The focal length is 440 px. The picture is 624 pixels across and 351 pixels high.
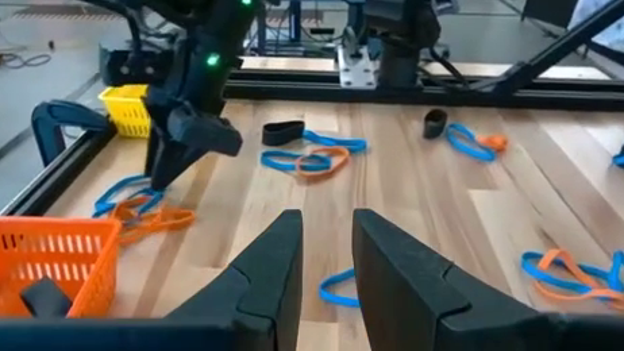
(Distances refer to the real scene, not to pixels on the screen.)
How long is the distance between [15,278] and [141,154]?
201mm

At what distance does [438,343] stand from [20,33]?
473.5cm

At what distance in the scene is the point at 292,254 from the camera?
0.260 feet

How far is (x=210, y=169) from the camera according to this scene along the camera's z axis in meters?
0.471

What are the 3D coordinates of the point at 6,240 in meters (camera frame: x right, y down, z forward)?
(-0.225, 0.048, 0.311)

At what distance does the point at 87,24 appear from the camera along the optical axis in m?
4.012

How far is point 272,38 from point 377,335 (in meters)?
2.815

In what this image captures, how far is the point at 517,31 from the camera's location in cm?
358.0

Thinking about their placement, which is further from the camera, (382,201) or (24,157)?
(24,157)

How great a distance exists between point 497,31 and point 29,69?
3.644 m

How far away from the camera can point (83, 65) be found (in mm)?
3161

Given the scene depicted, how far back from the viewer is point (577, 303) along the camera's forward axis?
334 mm

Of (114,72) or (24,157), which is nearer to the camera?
(114,72)

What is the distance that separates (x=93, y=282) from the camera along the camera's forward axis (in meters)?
0.271

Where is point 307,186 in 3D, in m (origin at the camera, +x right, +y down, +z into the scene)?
(-0.005, 0.011, 0.449)

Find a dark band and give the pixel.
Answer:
(46, 300)

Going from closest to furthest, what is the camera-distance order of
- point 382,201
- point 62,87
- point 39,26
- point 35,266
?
1. point 35,266
2. point 382,201
3. point 62,87
4. point 39,26

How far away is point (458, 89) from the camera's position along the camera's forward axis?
614 millimetres
